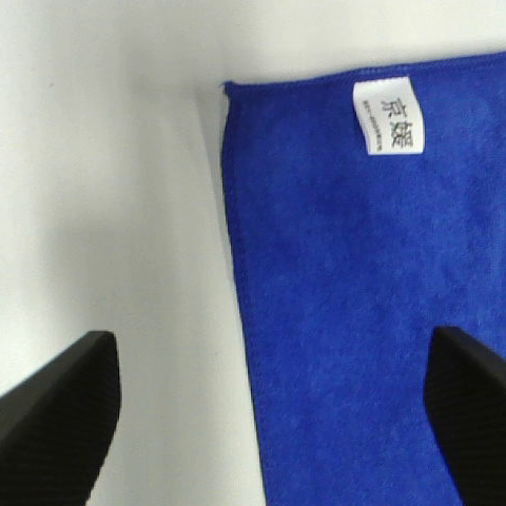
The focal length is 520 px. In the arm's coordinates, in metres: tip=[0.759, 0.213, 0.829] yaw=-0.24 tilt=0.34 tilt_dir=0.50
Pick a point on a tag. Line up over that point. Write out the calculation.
Tag: at (388, 116)
Going straight down, the gripper lands at: (206, 274)
Offset right in the picture ~ 0.072 m
Offset up in the picture ~ 0.066 m
Picture right, in the arm's axes = (cos(yaw), sin(yaw)) = (cos(-0.24), sin(-0.24)) = (0.971, -0.238)
Picture up, in the arm's axes = (-sin(yaw), cos(yaw)) = (0.238, 0.971)
Move = offset right * picture right + offset up * picture up = 0.072 * (0.971, -0.238) + 0.066 * (0.238, 0.971) = (0.086, 0.047) m
Target = tip + move = (0.759, 0.213) + (0.086, 0.047) = (0.845, 0.260) m
Distance to move = sqrt(0.086**2 + 0.047**2) = 0.098 m
Lined up before the move (within 0.02 m)? 0.098 >= 0.02, so no
